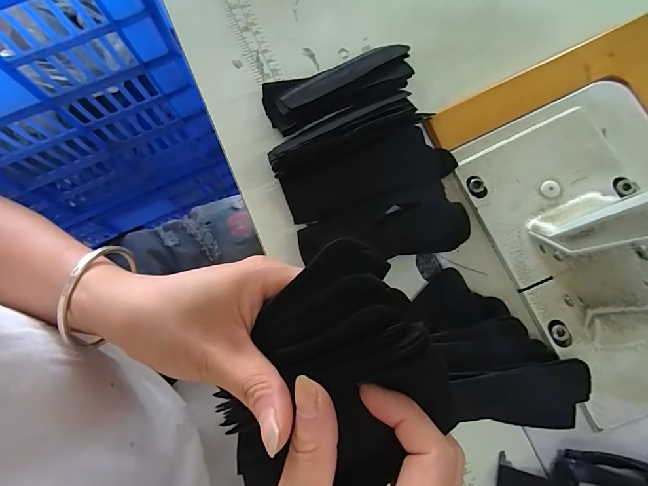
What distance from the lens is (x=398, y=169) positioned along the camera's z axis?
279mm

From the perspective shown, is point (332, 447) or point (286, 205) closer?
point (332, 447)

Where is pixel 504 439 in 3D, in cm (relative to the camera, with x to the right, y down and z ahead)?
(12.0, 13.0, 25.1)

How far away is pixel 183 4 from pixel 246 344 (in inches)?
12.29

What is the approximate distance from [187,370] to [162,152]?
1.744ft

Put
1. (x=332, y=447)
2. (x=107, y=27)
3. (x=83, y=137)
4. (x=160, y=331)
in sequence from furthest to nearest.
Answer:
(x=83, y=137)
(x=107, y=27)
(x=160, y=331)
(x=332, y=447)

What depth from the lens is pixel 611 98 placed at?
0.908ft

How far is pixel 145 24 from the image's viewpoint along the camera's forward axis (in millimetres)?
401

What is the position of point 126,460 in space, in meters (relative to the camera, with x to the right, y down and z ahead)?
(-0.112, 0.122, 0.213)

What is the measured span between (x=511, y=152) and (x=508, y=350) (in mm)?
139

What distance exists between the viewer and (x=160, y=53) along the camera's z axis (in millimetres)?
441

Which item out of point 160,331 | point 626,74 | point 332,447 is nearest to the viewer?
point 332,447

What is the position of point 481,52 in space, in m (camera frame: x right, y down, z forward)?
(0.132, -0.159, 0.317)

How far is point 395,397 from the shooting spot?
0.17 m

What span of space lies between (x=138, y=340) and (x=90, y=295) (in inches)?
1.53

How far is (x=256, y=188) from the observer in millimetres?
294

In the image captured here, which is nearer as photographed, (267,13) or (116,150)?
(267,13)

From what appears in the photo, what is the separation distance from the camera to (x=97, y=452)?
7.99 inches

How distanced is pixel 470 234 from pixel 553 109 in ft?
0.37

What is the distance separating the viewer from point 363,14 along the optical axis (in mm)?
325

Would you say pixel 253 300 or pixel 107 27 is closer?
pixel 253 300

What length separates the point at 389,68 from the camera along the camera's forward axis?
0.30 m

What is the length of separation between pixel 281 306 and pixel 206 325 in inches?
1.49
